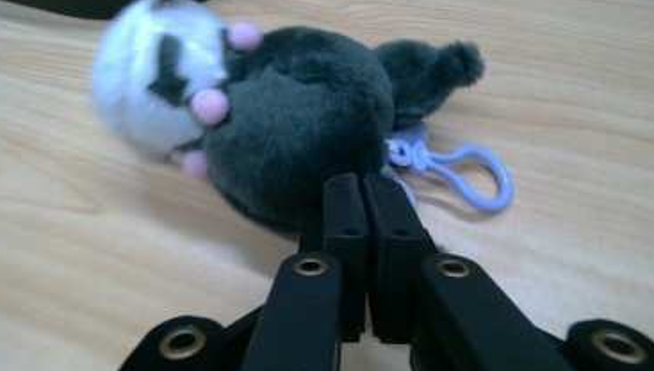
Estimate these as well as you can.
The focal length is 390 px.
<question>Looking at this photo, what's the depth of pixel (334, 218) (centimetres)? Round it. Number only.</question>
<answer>8</answer>
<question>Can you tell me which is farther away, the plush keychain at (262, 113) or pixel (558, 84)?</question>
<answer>pixel (558, 84)</answer>
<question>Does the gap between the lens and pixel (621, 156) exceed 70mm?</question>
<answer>yes</answer>
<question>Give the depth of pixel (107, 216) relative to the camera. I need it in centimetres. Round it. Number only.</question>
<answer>14</answer>
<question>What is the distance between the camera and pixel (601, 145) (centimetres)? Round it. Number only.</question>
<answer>16</answer>
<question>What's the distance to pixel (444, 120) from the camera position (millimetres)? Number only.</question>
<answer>168</answer>
